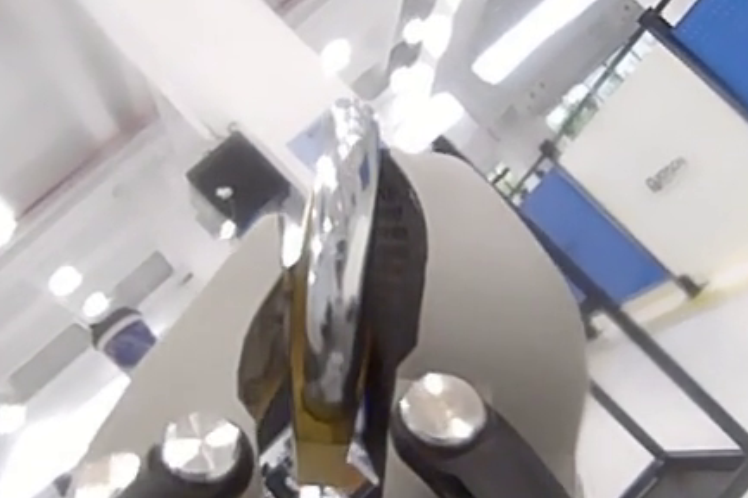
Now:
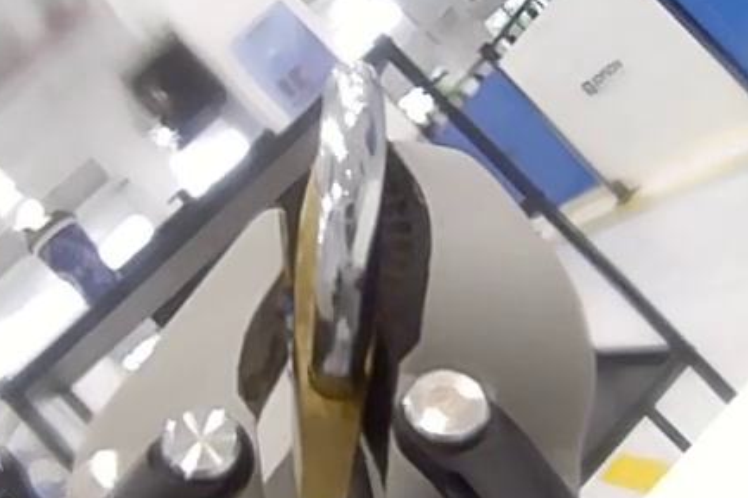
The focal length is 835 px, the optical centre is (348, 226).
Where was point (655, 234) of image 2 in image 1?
[724, 332]
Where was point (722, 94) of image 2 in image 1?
out of view
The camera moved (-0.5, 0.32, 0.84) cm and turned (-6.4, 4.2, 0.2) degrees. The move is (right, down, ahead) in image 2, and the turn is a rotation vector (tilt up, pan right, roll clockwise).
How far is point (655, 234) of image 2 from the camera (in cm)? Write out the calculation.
Same point in image 1: (724, 332)
Lens distortion: small
Corrected for the turn = (724, 332) rotated by (6.4, -4.2, -0.2) degrees = (650, 235)
Parallax in x = 650 - 655 = -5 px, too small to triangulate
Depth by eye: about 336.6 cm
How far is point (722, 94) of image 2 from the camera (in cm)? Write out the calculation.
Same point in image 1: out of view, so can't triangulate
Depth by eye: about 309.4 cm
